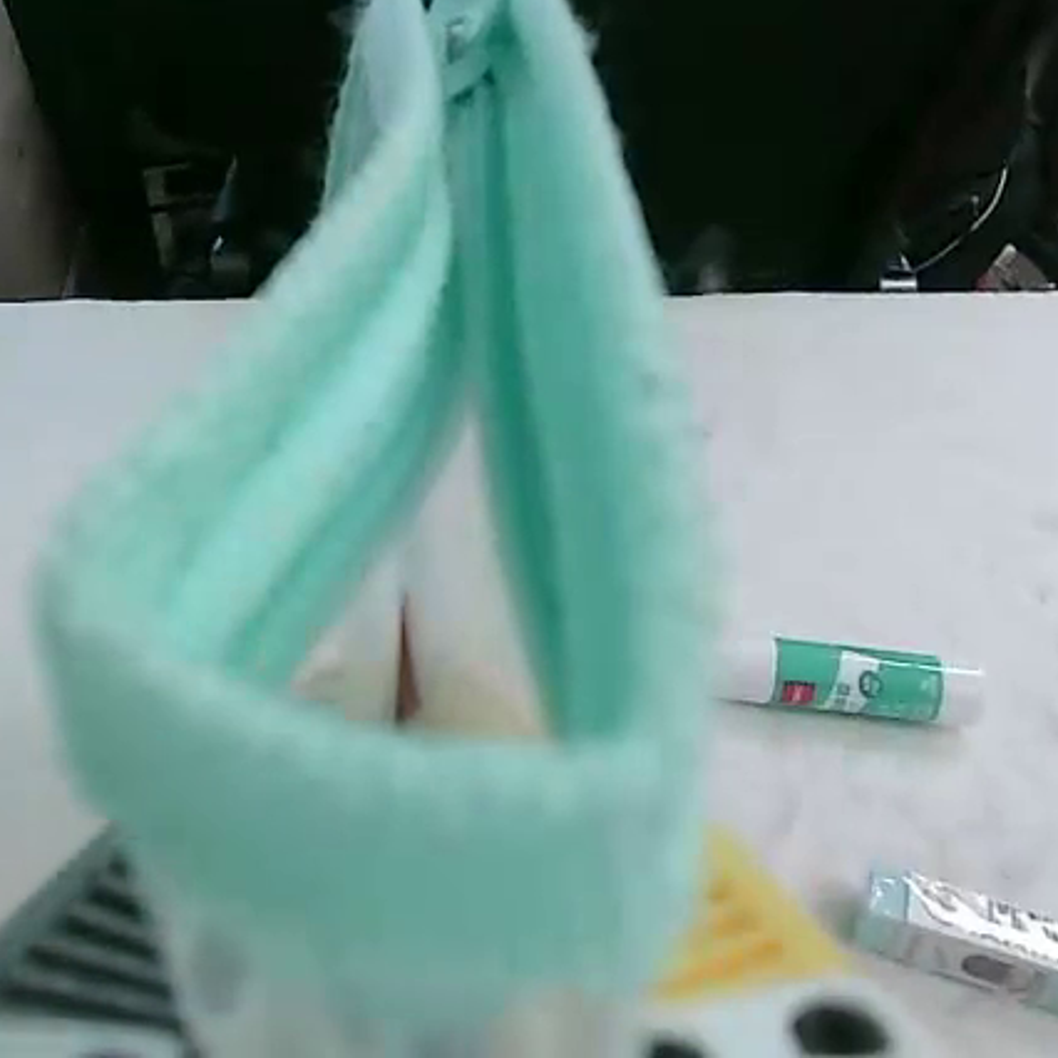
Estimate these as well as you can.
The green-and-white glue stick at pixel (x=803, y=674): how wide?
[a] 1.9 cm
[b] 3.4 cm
[a] 1.9 cm
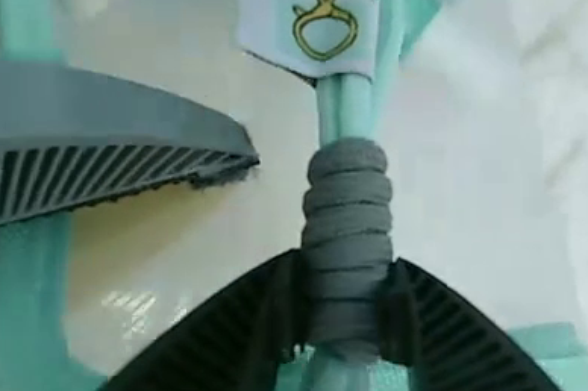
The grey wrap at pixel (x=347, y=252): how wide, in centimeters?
1.7 cm
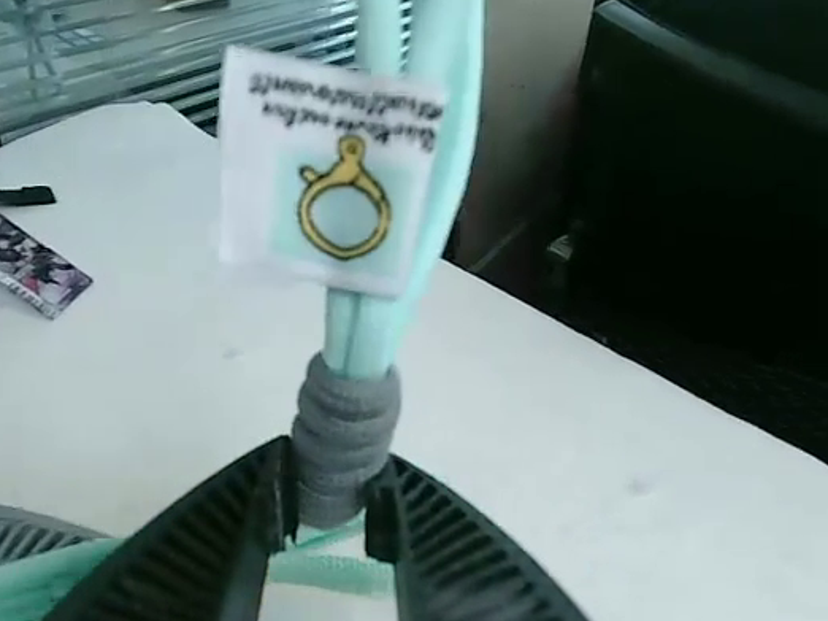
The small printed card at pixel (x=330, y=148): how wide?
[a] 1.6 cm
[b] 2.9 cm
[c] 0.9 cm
[b] 2.9 cm
